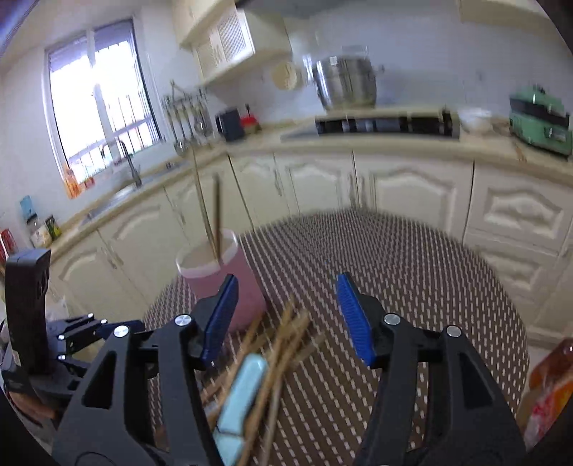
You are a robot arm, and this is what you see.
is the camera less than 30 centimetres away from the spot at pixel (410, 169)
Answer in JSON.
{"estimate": false}

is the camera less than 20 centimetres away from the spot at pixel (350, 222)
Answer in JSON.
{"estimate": false}

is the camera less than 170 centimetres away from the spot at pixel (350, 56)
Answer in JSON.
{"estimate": true}

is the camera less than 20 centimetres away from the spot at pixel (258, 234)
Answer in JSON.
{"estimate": false}

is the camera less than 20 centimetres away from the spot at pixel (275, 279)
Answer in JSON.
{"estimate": false}

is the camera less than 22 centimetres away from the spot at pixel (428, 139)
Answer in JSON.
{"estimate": false}

